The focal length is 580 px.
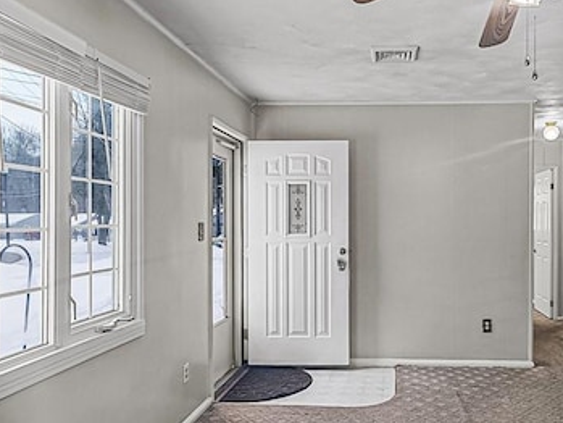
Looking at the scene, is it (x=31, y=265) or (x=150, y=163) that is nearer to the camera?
(x=31, y=265)

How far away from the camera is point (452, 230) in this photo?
16.5ft

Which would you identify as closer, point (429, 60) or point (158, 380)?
point (158, 380)

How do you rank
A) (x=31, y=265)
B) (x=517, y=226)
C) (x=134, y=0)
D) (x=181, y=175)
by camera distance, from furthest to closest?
(x=517, y=226), (x=181, y=175), (x=134, y=0), (x=31, y=265)

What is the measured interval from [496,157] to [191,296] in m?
2.93

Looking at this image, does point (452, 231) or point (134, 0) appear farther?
point (452, 231)

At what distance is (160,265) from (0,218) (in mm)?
1251

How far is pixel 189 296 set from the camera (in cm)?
372

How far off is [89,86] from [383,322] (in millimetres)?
3413

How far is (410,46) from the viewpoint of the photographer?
352 centimetres

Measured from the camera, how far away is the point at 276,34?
3411 millimetres

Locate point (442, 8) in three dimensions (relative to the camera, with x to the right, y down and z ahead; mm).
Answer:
(807, -1002, 2917)

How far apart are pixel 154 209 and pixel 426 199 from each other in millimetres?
2693

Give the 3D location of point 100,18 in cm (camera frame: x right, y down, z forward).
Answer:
(-76, -82, 272)

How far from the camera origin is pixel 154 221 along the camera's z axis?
3.23 meters

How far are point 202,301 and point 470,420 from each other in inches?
76.2

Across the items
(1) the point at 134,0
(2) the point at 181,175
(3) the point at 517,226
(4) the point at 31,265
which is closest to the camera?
(4) the point at 31,265

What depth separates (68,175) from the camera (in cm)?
248

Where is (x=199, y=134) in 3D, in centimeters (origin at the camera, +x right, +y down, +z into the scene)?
(-52, -49, 396)

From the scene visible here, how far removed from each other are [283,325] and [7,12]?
11.6ft

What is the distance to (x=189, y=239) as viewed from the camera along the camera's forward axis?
3734 mm

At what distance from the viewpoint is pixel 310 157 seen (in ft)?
16.6

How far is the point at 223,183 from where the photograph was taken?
5111mm
